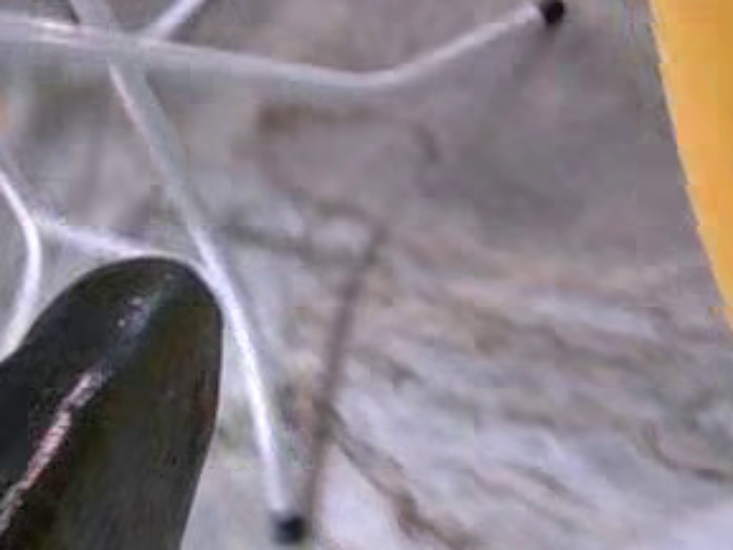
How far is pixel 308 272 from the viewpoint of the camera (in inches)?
42.97

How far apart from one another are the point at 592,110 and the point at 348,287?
300 mm

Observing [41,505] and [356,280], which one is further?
[356,280]

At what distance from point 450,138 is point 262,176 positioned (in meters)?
0.244

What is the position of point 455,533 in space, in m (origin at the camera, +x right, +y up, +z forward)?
(0.077, -0.220, 0.877)

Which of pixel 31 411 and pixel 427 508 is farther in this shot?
pixel 427 508

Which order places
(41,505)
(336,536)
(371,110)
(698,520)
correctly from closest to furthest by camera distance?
(41,505)
(698,520)
(336,536)
(371,110)

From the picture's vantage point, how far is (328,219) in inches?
43.63

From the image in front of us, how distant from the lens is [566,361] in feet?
2.907

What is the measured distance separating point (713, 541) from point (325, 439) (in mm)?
378

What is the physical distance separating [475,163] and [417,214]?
0.255ft

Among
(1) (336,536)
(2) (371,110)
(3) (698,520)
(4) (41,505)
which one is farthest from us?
(2) (371,110)

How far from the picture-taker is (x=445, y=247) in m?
1.008

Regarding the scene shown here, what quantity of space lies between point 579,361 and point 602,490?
114 mm

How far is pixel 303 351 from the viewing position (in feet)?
3.442

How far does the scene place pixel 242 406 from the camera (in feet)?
3.470

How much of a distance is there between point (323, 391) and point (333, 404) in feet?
0.065

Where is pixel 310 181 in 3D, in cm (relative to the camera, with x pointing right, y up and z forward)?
(-5.8, 10.3, 115.0)

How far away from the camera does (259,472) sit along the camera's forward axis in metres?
1.013

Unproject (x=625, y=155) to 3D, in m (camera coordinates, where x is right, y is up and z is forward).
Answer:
(0.241, 0.111, 0.938)

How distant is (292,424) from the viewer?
1017mm

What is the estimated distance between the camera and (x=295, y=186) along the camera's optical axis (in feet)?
3.802

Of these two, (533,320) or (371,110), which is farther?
(371,110)
